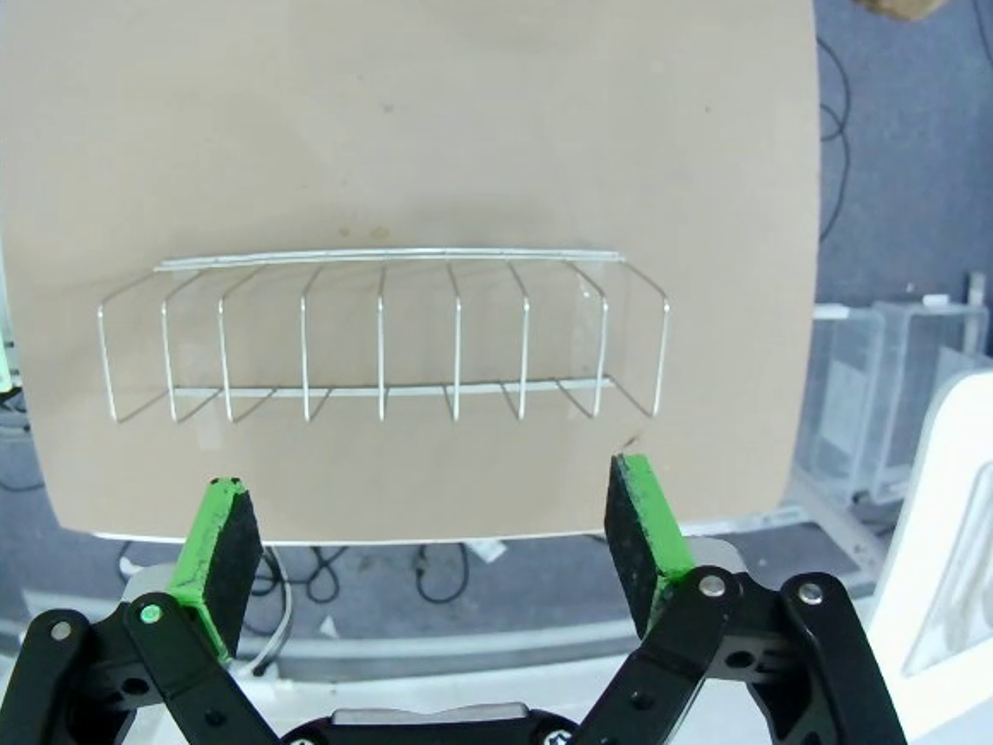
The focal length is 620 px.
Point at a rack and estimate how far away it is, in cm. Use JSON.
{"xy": [476, 281], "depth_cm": 39.5}
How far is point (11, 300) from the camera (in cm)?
38.0
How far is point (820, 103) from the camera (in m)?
1.196
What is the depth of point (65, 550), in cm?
144.5
